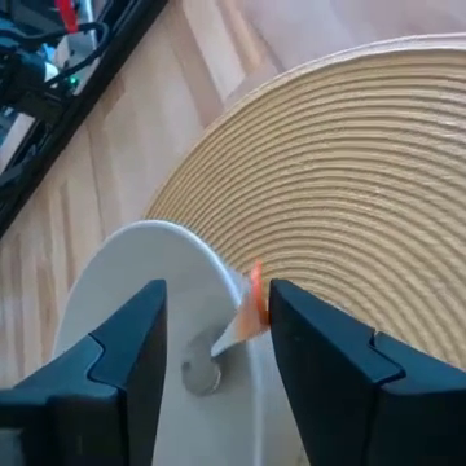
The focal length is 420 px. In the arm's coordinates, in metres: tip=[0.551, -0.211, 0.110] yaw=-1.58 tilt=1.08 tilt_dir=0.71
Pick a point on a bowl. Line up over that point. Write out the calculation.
Bowl: pixel (228, 422)
Spot straight below the gripper: (411, 334)
Gap right in the image ~ -0.105 m
Gap up in the image ~ -0.037 m
Image right, in the arm's axes = (cos(yaw), sin(yaw)) = (cos(-1.58), sin(-1.58)) = (-0.009, -1.000)
Image up, in the arm's axes = (-sin(yaw), cos(yaw)) = (1.000, -0.009)
Move = gap right * image right + gap up * image up = -0.105 * (-0.009, -1.000) + (-0.037) * (1.000, -0.009) = (-0.036, 0.105) m
Target = tip + move = (0.551, -0.211) + (-0.036, 0.105) = (0.515, -0.106) m
Length of the move = sqrt((-0.036)**2 + 0.105**2) = 0.111 m
Already lined up (within 0.02 m)? 0.111 >= 0.02, so no
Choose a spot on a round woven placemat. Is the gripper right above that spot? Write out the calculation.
Round woven placemat: pixel (394, 175)
Spot straight below the gripper: (411, 334)
Gap right in the image ~ 0.006 m, ignoring height (the point only appears left of the landing spot because of the viewpoint)
Gap up in the image ~ 0.069 m
Image right, in the arm's axes = (cos(yaw), sin(yaw)) = (cos(-1.58), sin(-1.58)) = (-0.009, -1.000)
Image up, in the arm's axes = (-sin(yaw), cos(yaw)) = (1.000, -0.009)
Move = gap right * image right + gap up * image up = 0.006 * (-0.009, -1.000) + 0.069 * (1.000, -0.009) = (0.069, -0.007) m
Target = tip + move = (0.551, -0.211) + (0.069, -0.007) = (0.620, -0.218) m
Length of the move = sqrt(0.069**2 + (-0.007)**2) = 0.069 m
Lined up (within 0.02 m)? 0.069 >= 0.02, so no
